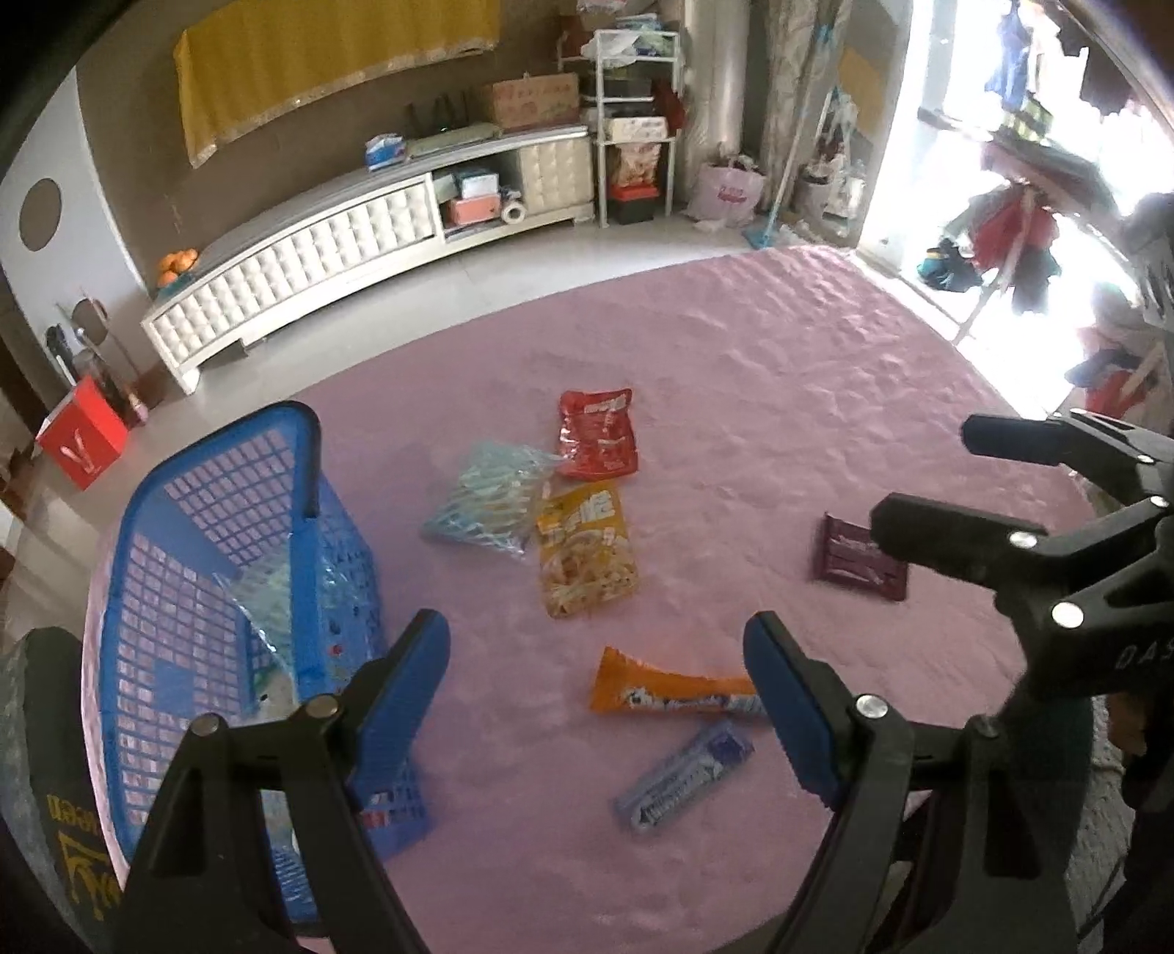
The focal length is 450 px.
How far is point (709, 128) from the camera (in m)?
1.268
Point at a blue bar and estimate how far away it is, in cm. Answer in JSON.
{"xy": [686, 773], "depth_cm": 19.8}
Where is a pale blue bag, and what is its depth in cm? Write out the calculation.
Pixel: (487, 505)
Endpoints: (455, 483), (541, 510)
Size in pixels = sqrt((541 - 455)**2 + (510 - 483)**2) = 90 px
Actual size ~ 6.1 cm
Distance = focal length * actual size / size in pixels = 450 * 6.1 / 90 = 30.5 cm
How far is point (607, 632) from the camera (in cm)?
26.2
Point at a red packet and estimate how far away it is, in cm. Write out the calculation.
Pixel: (599, 434)
Endpoints: (559, 437), (634, 433)
Size in pixels = sqrt((634 - 559)**2 + (437 - 433)**2) = 75 px
Actual size ~ 5.8 cm
Distance = focal length * actual size / size in pixels = 450 * 5.8 / 75 = 34.8 cm
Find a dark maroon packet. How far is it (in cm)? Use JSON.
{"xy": [851, 561], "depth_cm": 27.5}
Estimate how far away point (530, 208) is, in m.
1.378
